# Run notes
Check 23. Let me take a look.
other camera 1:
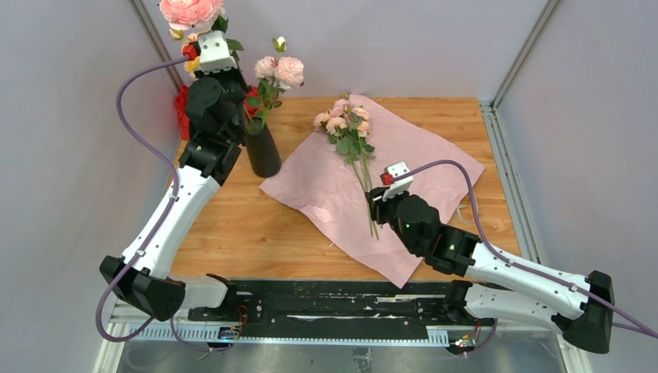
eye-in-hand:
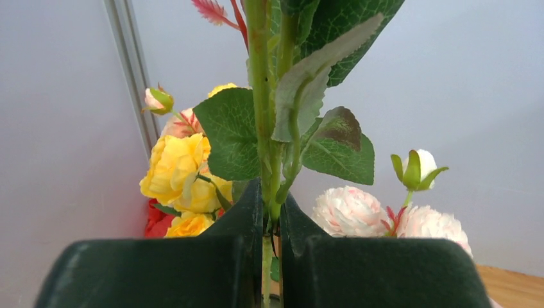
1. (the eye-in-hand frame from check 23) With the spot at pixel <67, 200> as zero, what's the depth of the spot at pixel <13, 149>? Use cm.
-9.0 cm.
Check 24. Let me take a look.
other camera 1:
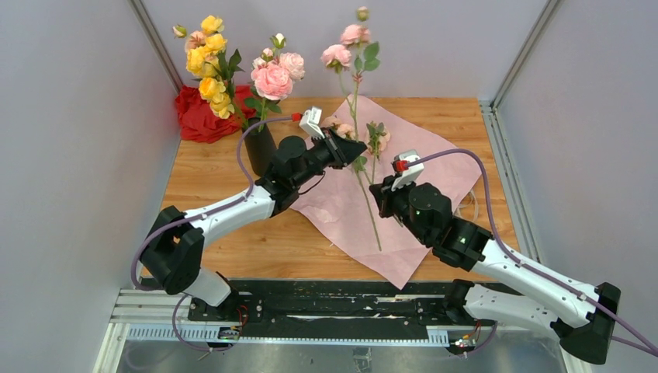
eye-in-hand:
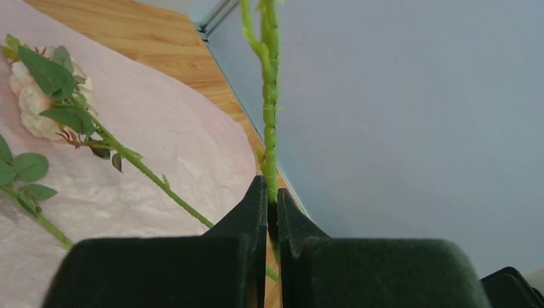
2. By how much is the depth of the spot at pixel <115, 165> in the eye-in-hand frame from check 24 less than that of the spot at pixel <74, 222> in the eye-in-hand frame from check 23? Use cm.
10.9 cm.
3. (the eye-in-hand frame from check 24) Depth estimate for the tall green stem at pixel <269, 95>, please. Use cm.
10.8 cm.
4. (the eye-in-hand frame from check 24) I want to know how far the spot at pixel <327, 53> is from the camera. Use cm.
65.2 cm.
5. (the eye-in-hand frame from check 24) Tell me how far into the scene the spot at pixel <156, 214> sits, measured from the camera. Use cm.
38.5 cm.
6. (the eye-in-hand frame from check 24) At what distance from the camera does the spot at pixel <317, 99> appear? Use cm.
68.8 cm.
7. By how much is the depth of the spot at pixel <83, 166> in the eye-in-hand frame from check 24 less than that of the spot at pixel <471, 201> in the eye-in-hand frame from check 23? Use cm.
22.6 cm.
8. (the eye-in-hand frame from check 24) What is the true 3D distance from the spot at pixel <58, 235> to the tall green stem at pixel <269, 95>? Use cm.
30.9 cm.
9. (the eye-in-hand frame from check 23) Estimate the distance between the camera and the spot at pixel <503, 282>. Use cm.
62.4 cm.
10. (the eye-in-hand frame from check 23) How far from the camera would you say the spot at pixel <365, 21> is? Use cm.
7.5 cm.
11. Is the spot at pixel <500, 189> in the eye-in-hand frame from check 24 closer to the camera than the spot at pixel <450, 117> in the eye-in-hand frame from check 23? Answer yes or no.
No.
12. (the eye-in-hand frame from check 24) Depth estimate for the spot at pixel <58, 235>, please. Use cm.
28.8 cm.
